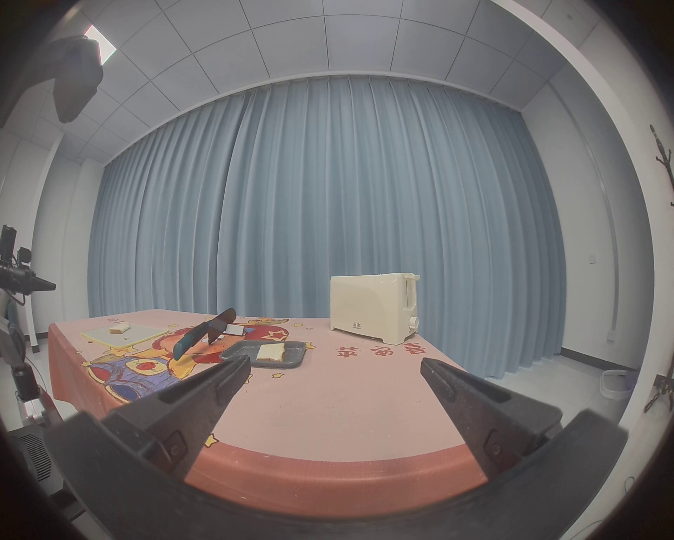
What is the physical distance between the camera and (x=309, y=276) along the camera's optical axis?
120.0cm

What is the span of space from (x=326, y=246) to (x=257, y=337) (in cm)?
82.5

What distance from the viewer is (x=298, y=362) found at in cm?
29.5

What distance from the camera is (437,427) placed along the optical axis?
5.31 inches

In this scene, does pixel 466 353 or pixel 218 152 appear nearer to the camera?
pixel 466 353

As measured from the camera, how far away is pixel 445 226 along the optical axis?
1.166 m

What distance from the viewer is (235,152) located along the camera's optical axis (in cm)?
125.6

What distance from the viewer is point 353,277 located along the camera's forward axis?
1.563 feet

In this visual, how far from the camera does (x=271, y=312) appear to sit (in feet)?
3.935

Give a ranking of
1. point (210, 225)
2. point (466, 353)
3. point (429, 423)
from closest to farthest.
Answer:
point (429, 423) → point (466, 353) → point (210, 225)

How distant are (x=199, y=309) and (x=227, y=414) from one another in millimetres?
1436

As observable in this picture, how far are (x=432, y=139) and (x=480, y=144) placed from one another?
505mm

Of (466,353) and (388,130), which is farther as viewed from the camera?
(388,130)

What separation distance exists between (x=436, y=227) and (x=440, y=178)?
1.356ft

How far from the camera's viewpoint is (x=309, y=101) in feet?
4.299

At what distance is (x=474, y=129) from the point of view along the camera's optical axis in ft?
3.885

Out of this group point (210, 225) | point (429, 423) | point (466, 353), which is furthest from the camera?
point (210, 225)

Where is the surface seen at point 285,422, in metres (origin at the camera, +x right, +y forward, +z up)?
(-0.054, 0.160, -0.165)

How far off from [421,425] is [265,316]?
1249 mm

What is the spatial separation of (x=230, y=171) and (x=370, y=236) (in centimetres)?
121.4

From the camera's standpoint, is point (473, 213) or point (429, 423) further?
point (473, 213)

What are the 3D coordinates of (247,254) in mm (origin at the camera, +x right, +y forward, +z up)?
(-626, 1231, 109)

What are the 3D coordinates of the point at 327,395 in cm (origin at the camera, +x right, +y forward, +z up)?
(-1.1, 21.4, -16.6)
